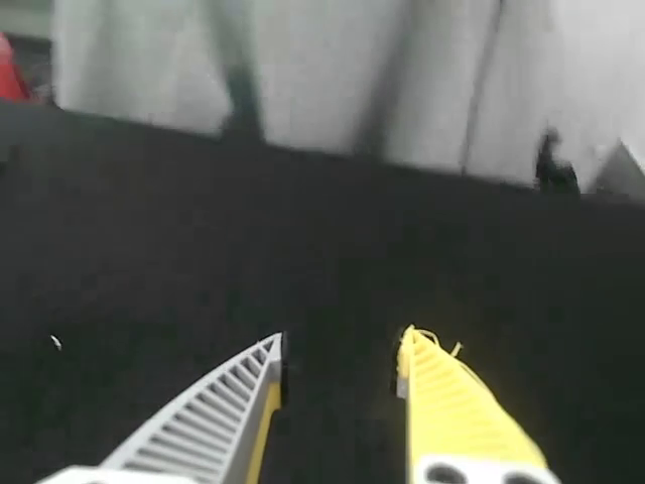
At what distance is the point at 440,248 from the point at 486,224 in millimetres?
55

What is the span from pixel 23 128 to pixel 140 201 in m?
0.148

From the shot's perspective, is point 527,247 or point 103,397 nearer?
point 103,397

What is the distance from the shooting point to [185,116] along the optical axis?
0.582 m

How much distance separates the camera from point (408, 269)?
337mm

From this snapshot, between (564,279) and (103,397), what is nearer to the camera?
(103,397)

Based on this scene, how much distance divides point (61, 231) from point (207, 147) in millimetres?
143

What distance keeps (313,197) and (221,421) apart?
0.977ft

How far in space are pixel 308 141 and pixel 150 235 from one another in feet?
1.005

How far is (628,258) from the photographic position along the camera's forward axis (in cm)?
37.1

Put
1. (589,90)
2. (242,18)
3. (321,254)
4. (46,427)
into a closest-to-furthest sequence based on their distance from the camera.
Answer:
(46,427) < (321,254) < (242,18) < (589,90)

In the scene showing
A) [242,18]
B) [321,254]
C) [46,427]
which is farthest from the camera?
[242,18]

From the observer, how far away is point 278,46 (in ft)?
1.765

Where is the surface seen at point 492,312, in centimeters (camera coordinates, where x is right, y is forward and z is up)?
(12.6, 31.8, -5.1)

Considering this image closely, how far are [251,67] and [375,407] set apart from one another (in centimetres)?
44.4

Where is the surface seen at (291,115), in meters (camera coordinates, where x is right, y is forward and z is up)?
(-0.024, 0.572, 0.153)

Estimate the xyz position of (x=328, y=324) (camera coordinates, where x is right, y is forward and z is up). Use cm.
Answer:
(1.1, 29.7, -5.6)

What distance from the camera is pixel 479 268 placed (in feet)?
1.135

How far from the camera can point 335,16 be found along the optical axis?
50.9cm

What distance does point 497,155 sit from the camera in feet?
1.875

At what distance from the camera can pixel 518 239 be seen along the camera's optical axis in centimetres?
37.3

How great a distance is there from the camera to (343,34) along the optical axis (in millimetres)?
519

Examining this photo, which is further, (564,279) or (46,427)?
(564,279)
